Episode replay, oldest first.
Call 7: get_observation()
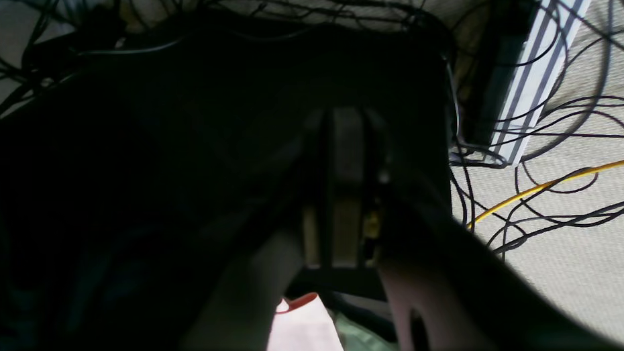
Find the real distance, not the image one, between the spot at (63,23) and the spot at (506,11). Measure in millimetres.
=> 745
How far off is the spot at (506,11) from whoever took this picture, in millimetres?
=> 491
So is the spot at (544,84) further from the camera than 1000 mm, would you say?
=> no
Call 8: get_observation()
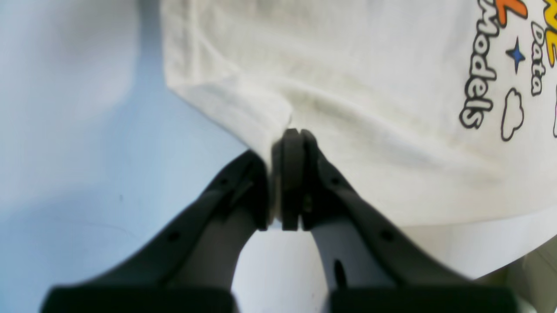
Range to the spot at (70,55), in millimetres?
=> 116
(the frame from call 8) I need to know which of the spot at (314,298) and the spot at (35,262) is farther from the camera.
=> spot at (314,298)
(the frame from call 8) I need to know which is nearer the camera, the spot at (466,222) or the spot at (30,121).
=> spot at (30,121)
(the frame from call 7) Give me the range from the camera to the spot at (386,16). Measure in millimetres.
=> 577
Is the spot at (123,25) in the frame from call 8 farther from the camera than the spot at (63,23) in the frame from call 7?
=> no
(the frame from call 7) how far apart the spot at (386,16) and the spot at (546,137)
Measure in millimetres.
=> 372
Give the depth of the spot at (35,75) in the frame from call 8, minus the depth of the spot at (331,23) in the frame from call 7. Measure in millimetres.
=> -495
